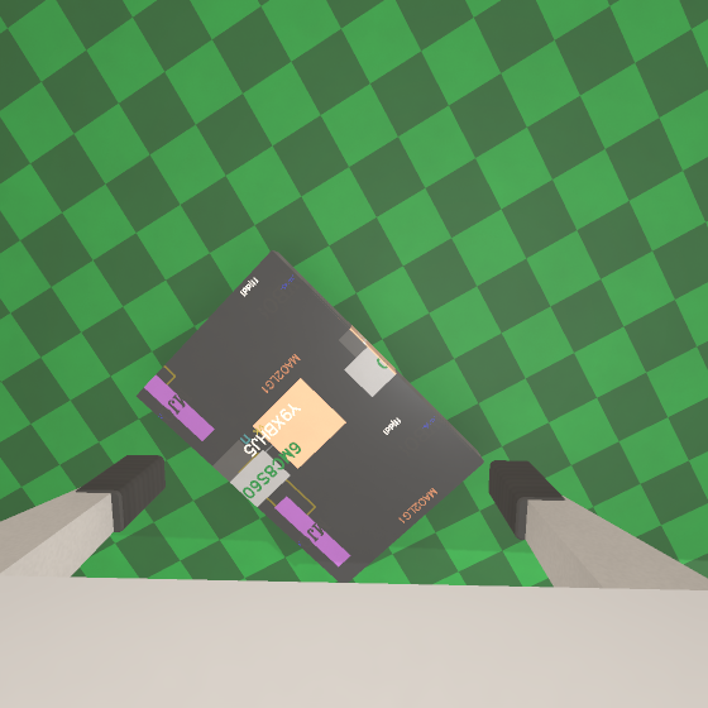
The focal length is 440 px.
Taking depth into account, the book at <310, 420> and the spot at pixel <684, 192> are 32.0 cm apart.
From the spot at pixel <608, 421> to the spot at pixel <666, 47> it is 26.9 cm.
The book at <310, 420> sits 32.9 cm from the camera.
The spot at pixel <333, 229> lies at a distance from the spot at pixel <692, 185> of about 26.2 cm.
From the viewpoint of this photo, the spot at pixel <608, 421> is 34.5 cm away.
The distance from the camera to the spot at pixel <692, 185> is 31.5 cm.
